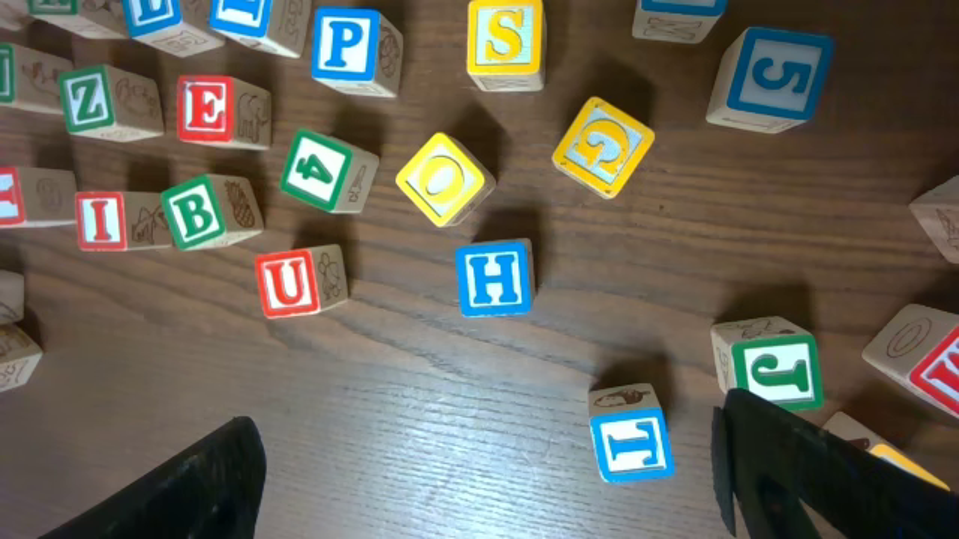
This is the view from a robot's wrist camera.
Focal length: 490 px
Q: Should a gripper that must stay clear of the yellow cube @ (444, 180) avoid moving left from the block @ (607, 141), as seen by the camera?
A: yes
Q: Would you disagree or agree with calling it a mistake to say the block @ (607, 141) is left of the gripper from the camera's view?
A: agree
